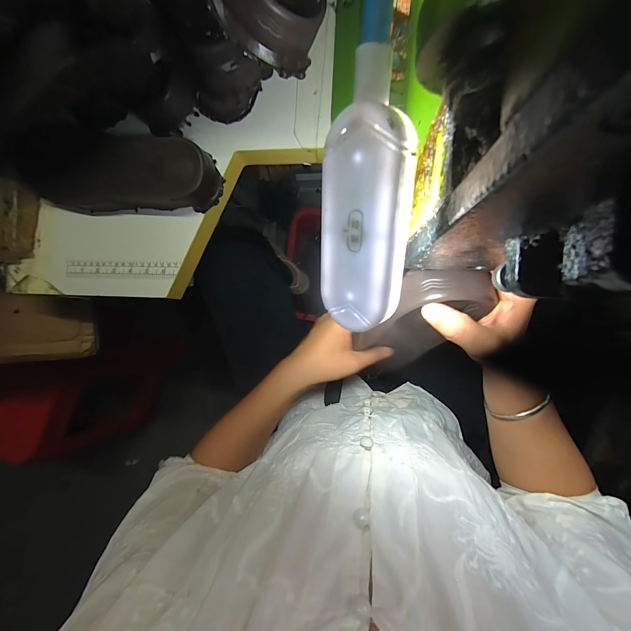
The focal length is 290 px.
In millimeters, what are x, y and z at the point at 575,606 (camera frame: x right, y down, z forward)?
(166, 186, 184)

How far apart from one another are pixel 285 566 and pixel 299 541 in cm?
1.7

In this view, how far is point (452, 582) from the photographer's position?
0.184 metres

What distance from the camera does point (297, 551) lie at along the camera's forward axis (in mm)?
199

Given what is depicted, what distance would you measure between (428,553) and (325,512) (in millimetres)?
74

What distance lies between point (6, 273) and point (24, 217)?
0.280ft

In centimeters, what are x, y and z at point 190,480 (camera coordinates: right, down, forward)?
(-13.9, 18.4, 32.0)

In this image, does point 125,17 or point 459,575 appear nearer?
point 459,575

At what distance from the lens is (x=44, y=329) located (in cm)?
49.8

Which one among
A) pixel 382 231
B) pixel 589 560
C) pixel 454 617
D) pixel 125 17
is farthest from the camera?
pixel 125 17

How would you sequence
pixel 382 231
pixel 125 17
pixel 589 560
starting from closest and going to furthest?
pixel 382 231 → pixel 589 560 → pixel 125 17

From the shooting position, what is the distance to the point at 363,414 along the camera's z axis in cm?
32.4

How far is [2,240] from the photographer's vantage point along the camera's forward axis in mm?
421

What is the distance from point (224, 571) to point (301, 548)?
5.2 centimetres

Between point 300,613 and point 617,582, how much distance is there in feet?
0.758

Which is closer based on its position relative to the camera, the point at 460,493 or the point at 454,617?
the point at 454,617

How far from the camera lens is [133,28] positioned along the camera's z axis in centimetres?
26.5

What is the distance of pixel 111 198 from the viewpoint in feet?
1.276

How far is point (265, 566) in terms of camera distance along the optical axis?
0.192 meters

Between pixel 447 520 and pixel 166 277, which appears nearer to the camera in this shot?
pixel 447 520

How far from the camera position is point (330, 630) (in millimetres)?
163

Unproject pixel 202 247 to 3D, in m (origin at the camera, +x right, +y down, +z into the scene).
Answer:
(-0.166, -0.100, 0.420)

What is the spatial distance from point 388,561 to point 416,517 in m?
0.035
